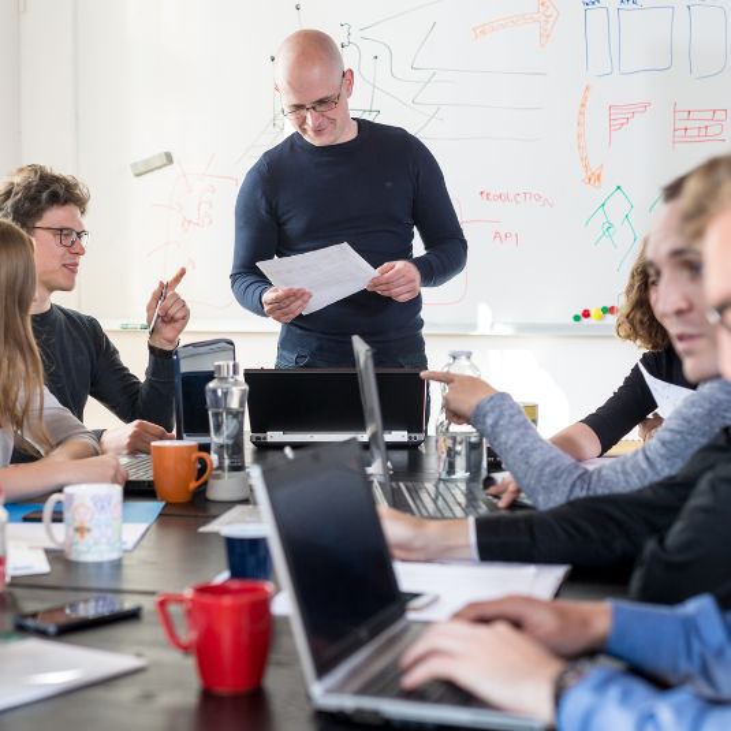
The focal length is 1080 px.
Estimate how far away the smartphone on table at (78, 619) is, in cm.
110.3
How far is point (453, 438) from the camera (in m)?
2.004
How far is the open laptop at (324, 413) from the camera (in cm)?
225.8
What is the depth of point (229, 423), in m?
1.860
